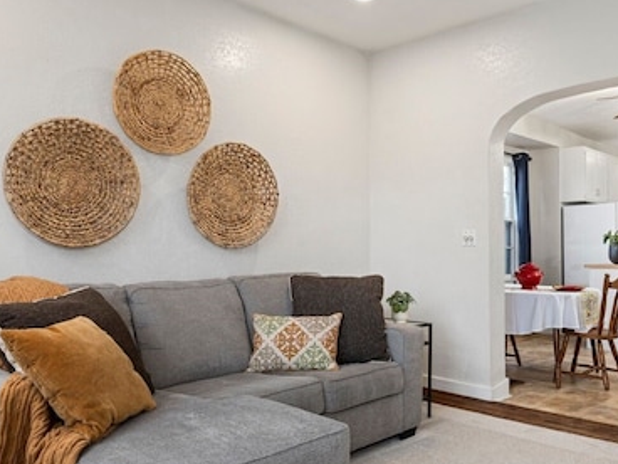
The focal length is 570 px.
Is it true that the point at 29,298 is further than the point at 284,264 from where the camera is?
No

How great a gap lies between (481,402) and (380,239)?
1.55 m

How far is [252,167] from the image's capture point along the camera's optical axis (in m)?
3.97

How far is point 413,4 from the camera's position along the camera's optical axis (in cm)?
382

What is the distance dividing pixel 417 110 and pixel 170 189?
6.58 ft

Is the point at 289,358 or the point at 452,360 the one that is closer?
the point at 289,358

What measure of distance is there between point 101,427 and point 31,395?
236 millimetres

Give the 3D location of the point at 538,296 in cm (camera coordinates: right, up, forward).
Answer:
(179, -50, 430)

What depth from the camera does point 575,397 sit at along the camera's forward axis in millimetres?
3950

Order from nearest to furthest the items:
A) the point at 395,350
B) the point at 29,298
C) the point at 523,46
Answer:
1. the point at 29,298
2. the point at 395,350
3. the point at 523,46

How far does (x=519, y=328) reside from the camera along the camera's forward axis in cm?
439

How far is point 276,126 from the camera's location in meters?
4.16

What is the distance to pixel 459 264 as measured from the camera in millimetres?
4161

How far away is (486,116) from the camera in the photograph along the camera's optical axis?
3991mm

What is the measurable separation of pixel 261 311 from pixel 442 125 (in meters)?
2.03

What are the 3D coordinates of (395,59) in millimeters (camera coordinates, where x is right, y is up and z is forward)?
(708, 1384, 4635)

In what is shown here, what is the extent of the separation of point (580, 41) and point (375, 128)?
1.74m

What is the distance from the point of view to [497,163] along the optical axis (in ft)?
13.4

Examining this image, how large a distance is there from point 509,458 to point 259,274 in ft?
6.46

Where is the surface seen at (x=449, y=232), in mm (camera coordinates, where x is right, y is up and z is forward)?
(1061, -7, 4233)

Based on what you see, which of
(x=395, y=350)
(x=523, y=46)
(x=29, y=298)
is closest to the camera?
(x=29, y=298)

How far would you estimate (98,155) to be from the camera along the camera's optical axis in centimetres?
325

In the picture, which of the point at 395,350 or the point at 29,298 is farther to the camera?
the point at 395,350
